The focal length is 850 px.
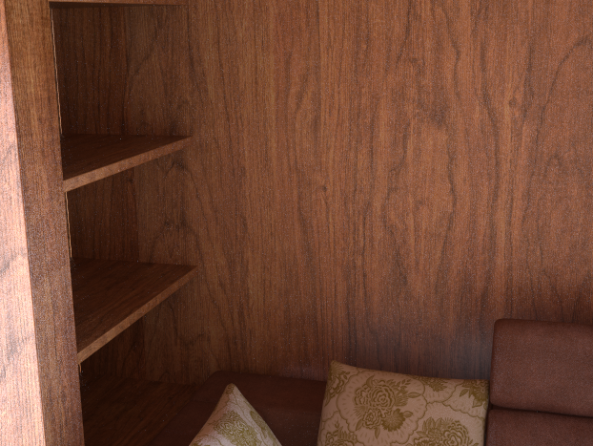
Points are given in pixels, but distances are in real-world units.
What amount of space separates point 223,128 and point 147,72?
270mm

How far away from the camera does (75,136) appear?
240 cm

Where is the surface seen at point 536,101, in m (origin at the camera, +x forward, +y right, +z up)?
(2.10, 0.59, 0.30)

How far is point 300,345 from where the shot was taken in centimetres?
242

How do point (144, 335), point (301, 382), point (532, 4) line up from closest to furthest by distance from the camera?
point (532, 4) < point (301, 382) < point (144, 335)

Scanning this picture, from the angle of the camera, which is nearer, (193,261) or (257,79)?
(257,79)

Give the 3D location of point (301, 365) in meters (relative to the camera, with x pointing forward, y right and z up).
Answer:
(2.43, 0.01, -0.41)

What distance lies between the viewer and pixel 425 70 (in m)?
2.15

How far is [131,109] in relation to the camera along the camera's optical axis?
7.86 feet

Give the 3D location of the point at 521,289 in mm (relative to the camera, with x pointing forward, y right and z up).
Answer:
(2215, 582, -173)

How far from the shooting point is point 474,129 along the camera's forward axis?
2.15 m

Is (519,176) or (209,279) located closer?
(519,176)

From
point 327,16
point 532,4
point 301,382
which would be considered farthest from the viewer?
point 301,382

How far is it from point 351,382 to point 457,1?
3.19ft

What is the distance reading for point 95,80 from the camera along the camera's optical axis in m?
2.41

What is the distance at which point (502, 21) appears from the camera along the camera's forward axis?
6.81 feet

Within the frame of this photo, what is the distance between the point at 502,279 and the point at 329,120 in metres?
0.61

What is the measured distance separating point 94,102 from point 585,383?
59.4 inches

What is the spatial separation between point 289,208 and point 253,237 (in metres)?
0.14

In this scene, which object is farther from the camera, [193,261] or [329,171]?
[193,261]

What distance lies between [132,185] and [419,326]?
3.00 ft

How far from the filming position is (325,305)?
2372 mm

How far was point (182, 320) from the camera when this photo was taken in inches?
98.7
